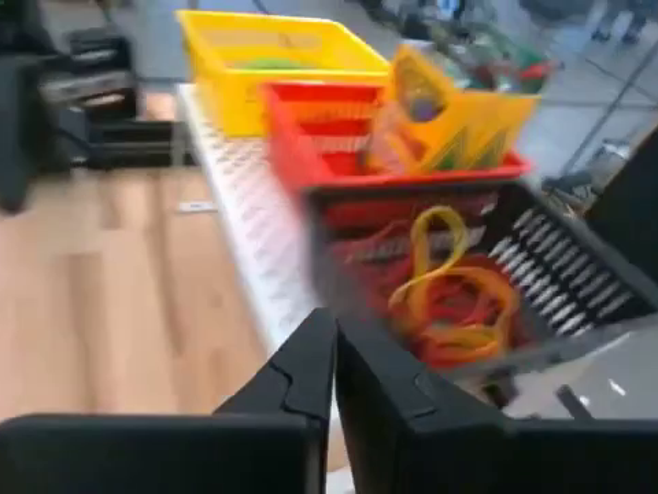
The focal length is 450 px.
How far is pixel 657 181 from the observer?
2026mm

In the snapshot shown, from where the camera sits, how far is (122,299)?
366 millimetres

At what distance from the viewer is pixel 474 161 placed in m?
0.273

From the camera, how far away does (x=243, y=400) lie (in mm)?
62

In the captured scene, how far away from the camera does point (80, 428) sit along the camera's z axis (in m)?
0.032

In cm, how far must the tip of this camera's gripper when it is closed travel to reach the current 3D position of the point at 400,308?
13.2

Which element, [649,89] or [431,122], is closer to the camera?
[431,122]

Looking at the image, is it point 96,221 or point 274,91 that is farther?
point 96,221

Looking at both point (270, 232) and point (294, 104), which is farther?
point (294, 104)

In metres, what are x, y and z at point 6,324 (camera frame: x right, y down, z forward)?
(-0.249, 0.060, 0.322)

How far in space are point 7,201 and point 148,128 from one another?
376mm

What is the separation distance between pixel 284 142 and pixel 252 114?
0.070 meters

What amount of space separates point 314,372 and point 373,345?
1.6 cm

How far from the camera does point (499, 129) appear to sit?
0.866 ft

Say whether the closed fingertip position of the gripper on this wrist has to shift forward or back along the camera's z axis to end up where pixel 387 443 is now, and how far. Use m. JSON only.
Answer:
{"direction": "back", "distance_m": 0.045}

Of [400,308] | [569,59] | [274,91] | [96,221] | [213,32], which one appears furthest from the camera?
[569,59]

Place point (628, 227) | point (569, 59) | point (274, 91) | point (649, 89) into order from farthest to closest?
point (569, 59) → point (649, 89) → point (628, 227) → point (274, 91)

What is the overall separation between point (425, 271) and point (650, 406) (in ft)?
5.837

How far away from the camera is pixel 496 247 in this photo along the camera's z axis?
0.949ft

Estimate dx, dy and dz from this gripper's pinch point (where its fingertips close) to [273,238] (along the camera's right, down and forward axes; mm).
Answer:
(-36, -25, 155)

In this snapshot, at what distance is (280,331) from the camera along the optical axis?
0.713 feet

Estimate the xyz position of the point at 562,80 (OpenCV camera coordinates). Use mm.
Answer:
(2025, -1450, 3999)

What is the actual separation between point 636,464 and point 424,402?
3.0 centimetres

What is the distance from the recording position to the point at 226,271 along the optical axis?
42.0cm

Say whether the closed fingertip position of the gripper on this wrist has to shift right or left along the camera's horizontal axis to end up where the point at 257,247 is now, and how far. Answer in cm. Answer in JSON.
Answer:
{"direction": "left", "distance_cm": 4.5}

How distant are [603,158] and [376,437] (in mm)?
3346

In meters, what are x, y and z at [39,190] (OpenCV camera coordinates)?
(-0.298, -0.058, 0.433)
